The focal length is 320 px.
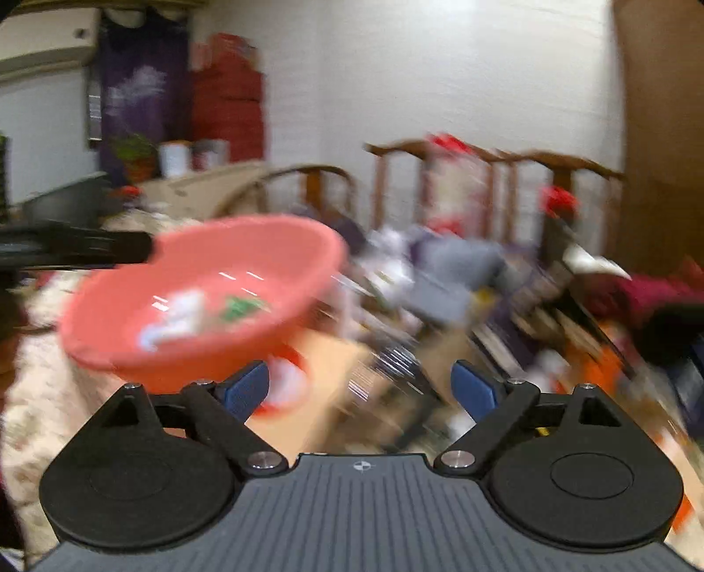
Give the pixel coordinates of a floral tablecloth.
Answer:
(35,396)

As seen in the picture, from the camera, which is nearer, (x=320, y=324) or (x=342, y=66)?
(x=320, y=324)

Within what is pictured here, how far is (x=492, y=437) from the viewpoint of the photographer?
6.3 centimetres

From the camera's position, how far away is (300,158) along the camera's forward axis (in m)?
1.621

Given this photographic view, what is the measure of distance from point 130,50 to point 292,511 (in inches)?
84.32

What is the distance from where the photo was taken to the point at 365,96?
1327 millimetres

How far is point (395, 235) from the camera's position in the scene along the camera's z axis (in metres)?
0.531

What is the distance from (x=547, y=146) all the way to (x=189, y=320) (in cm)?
136.3

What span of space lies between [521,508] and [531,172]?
1397 millimetres

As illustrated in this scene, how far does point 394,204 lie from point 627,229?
3.424 feet

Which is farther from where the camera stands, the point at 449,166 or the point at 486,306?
the point at 449,166

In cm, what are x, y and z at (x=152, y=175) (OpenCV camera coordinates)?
(-102.5, -53.2, 130.2)

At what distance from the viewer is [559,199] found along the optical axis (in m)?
0.396

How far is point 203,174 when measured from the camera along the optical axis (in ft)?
4.290

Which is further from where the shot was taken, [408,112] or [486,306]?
[408,112]

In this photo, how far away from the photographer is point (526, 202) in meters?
1.228

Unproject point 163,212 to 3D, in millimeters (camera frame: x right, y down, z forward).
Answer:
(-739, -268, 1039)

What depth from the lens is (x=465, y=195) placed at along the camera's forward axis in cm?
47.0
